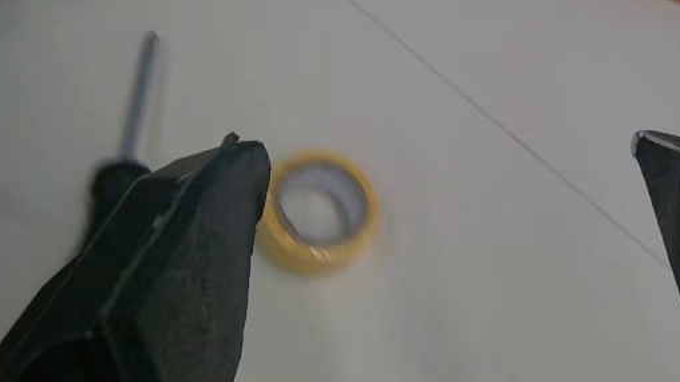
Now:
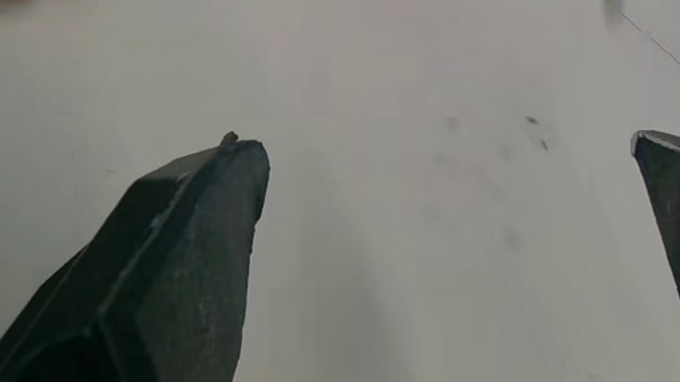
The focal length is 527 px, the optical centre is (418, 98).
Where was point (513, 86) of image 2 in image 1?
out of view
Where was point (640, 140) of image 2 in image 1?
on the gripper
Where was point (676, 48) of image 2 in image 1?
out of view
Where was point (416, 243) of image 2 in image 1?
out of view
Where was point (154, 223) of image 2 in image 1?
on the gripper
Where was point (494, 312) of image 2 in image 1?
out of view
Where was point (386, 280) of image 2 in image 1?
out of view
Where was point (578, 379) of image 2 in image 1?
out of view
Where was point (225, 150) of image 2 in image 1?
on the gripper
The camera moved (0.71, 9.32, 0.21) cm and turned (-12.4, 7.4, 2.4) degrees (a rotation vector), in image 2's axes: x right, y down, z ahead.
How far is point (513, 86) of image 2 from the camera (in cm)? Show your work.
Same point in image 1: out of view, so can't triangulate
Estimated depth ≈ 23.7 cm
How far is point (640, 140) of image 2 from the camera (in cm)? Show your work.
Same point in image 1: it moves with the camera, so can't triangulate
Estimated depth ≈ 9.9 cm
